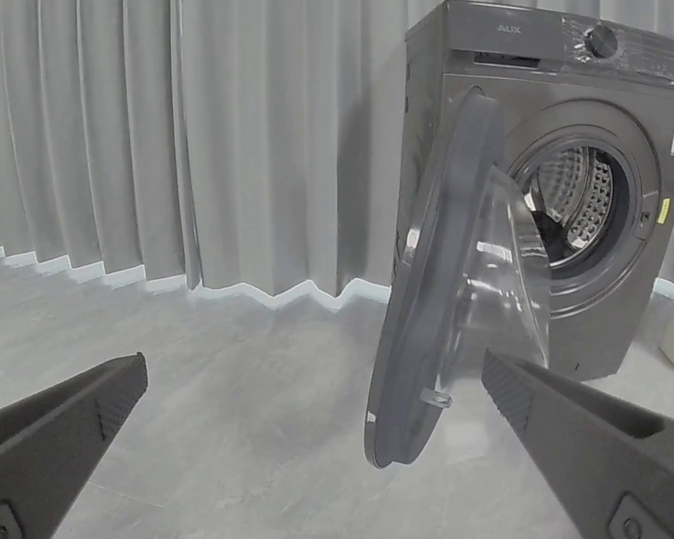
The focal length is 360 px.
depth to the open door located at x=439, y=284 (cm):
26.4
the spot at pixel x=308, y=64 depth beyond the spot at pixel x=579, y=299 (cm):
13.0
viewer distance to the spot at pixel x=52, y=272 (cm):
120.9
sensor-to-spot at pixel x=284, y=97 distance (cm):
89.5
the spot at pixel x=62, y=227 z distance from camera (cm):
112.3
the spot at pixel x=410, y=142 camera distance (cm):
84.8
